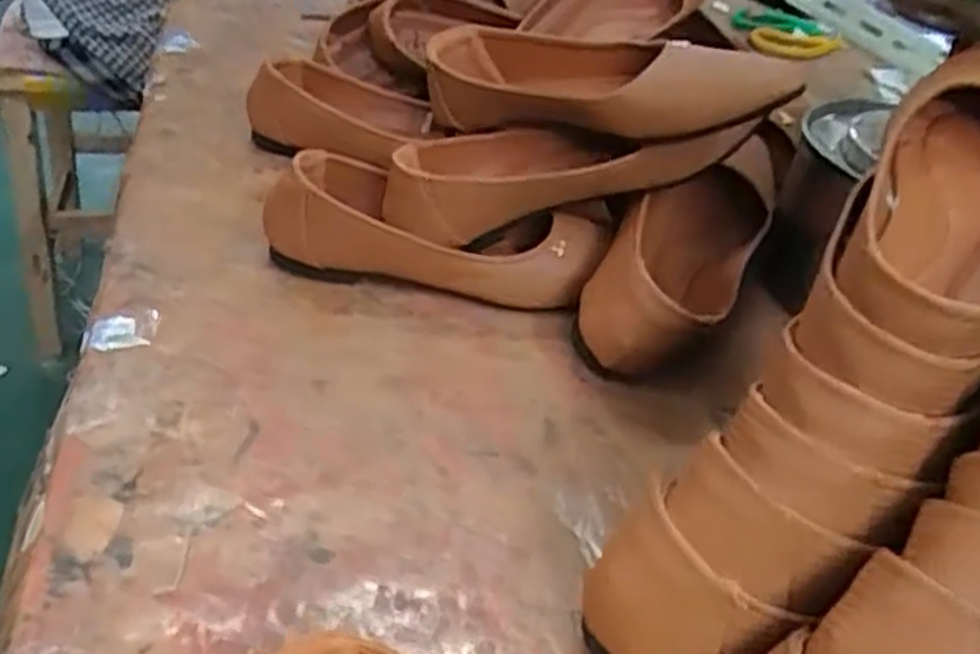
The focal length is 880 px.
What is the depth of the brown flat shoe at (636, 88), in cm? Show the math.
Edge pixels: (427, 74), (801, 93)
Real span parallel to the image plane ≈ 24.3 cm
Span in pixels = √((801 - 427)² + (93 - 74)²) = 374 px
Depth = focal length × real span / span in pixels = 880 × 24.3 / 374 = 57.2 cm
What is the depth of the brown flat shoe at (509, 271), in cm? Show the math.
Edge pixels: (266, 201), (594, 271)
Real span parallel to the image plane ≈ 22.0 cm
Span in pixels = √((594 - 266)² + (271 - 201)²) = 335 px
Depth = focal length × real span / span in pixels = 880 × 22.0 / 335 = 57.8 cm
